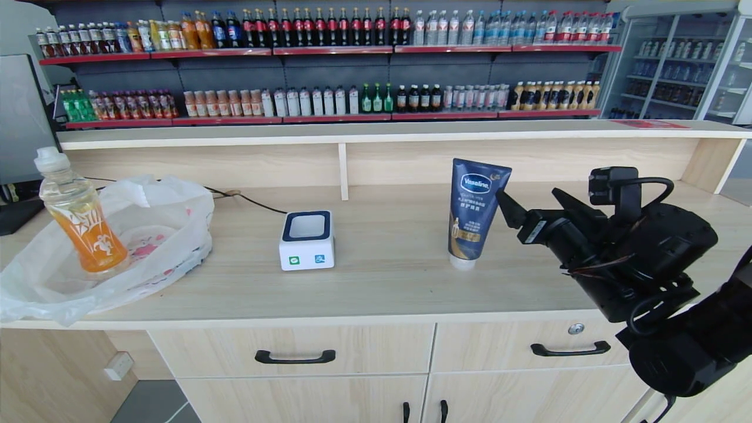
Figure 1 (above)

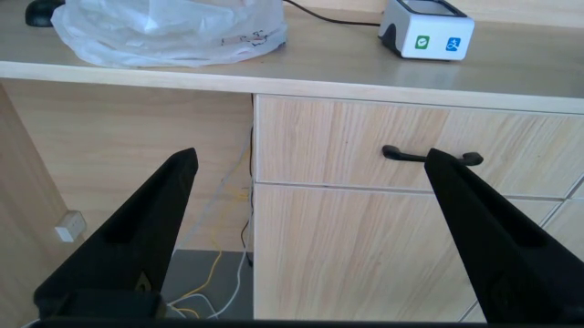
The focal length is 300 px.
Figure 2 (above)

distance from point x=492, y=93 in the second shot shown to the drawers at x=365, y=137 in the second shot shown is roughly 14.2 centimeters
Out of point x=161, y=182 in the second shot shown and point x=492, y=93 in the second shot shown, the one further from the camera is point x=492, y=93 in the second shot shown.
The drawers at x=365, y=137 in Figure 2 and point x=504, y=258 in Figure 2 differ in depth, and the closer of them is point x=504, y=258 in Figure 2.
